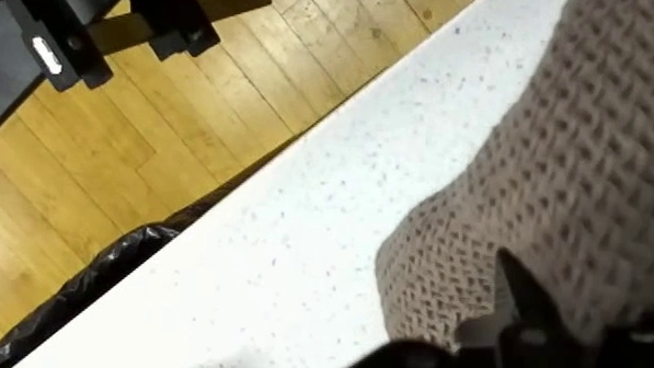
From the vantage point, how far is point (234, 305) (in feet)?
1.42

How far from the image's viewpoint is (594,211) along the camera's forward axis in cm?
13.2

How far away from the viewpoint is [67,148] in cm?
151.0

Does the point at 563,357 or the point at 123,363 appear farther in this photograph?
the point at 123,363

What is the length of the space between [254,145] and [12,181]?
20.05 inches

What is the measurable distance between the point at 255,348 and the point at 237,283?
0.04m

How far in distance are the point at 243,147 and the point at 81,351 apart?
0.94 meters

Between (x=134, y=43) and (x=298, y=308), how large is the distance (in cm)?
18.0

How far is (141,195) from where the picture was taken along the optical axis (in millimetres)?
1500

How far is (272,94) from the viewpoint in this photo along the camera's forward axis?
134.9 cm

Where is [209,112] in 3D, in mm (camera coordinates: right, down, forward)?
(-197, -122, 1395)

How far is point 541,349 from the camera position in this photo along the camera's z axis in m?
0.11

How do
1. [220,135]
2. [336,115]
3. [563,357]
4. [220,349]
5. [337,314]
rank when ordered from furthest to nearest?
[220,135] > [220,349] > [337,314] > [336,115] > [563,357]

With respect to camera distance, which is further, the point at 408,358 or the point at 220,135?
the point at 220,135

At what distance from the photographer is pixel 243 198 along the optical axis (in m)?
0.41

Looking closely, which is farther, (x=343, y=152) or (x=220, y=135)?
(x=220, y=135)

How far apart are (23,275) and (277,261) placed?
1378 millimetres

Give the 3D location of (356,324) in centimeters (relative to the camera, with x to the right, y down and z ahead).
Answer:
(1.6, 7.3, 41.3)

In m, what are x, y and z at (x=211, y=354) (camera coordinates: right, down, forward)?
(-0.063, 0.095, 0.448)

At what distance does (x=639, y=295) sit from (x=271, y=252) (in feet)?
0.97

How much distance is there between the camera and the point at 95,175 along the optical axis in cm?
151.4

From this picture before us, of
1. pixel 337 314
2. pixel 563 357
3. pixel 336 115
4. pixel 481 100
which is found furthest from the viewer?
pixel 337 314

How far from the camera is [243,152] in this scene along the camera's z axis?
1405mm
